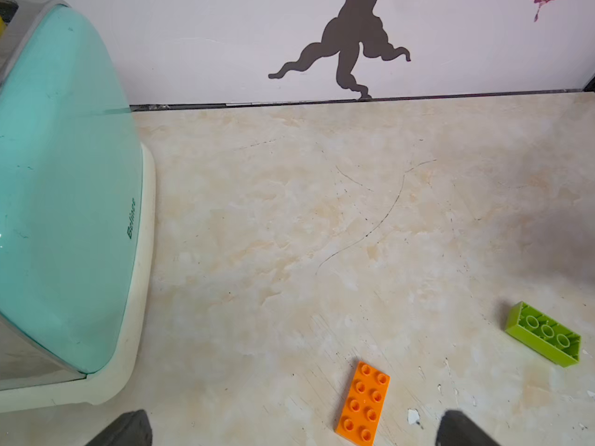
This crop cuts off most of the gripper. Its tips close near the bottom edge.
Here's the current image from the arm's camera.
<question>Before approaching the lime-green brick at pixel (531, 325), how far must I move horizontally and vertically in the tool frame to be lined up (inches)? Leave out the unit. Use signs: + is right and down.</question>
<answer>+10.0, +4.9</answer>
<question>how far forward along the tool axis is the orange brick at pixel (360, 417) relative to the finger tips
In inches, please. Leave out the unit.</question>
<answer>4.7</answer>
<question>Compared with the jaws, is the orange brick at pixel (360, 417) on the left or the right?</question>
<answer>right</answer>
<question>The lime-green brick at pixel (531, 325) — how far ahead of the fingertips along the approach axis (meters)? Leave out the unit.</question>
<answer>0.197</answer>
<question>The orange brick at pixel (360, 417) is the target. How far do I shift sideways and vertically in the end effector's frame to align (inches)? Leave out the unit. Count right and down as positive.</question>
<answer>+2.5, +6.1</answer>
